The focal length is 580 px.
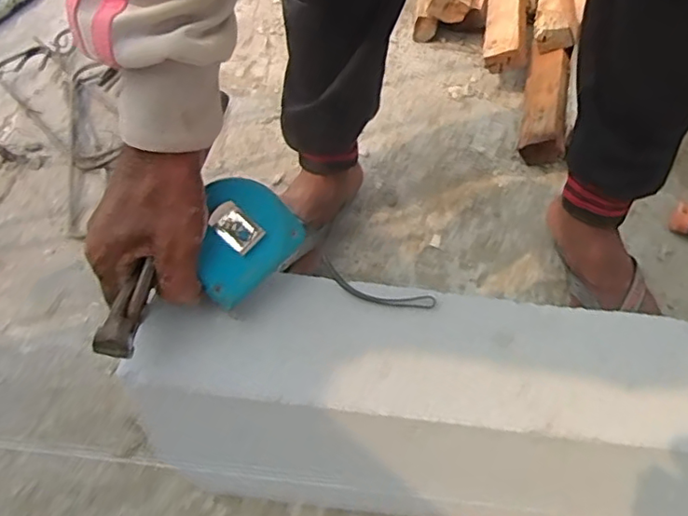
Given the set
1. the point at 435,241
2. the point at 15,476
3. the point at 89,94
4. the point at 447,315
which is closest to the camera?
the point at 447,315

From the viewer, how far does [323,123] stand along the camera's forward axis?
62.0 cm

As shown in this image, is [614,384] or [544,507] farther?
[544,507]

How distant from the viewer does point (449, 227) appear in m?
0.75

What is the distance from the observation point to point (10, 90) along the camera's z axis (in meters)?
0.94

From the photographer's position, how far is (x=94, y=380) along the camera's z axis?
0.63 m

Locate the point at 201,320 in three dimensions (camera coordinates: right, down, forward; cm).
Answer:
(-9.8, 4.0, 43.7)

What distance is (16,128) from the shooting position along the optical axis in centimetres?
86.3

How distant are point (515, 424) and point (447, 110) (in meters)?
0.60

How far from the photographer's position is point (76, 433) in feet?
1.99

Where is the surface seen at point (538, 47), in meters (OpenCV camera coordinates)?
(0.326, -0.352, 0.895)

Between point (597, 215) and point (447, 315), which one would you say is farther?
point (597, 215)

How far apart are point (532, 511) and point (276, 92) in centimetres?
69.4

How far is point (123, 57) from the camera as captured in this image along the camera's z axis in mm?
313

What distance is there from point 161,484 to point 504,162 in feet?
1.86

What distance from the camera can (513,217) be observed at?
0.75 metres

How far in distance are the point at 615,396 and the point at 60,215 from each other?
0.67 m

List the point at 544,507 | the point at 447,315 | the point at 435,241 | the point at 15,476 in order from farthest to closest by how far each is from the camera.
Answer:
the point at 435,241 → the point at 15,476 → the point at 544,507 → the point at 447,315

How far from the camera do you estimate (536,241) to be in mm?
721

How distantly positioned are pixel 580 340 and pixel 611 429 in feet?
0.20

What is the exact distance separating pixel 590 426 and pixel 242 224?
10.31 inches

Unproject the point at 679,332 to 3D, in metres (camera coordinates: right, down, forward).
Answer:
(0.242, 0.051, 0.409)

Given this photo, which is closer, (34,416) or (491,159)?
(34,416)
